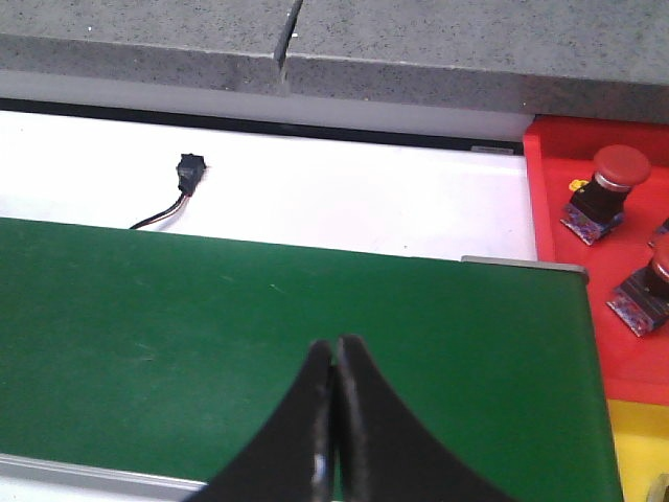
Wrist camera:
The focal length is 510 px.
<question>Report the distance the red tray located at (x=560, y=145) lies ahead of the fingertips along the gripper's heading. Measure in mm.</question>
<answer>about 362 mm</answer>
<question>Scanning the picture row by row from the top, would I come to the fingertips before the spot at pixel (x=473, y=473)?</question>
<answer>yes</answer>
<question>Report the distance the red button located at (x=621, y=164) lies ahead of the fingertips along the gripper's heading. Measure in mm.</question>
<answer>about 262 mm</answer>
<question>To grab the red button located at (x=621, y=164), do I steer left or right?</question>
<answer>right</answer>
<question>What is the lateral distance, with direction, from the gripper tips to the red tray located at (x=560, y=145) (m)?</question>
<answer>right: 0.198 m</answer>
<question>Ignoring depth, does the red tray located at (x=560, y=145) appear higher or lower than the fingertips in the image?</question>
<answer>higher</answer>
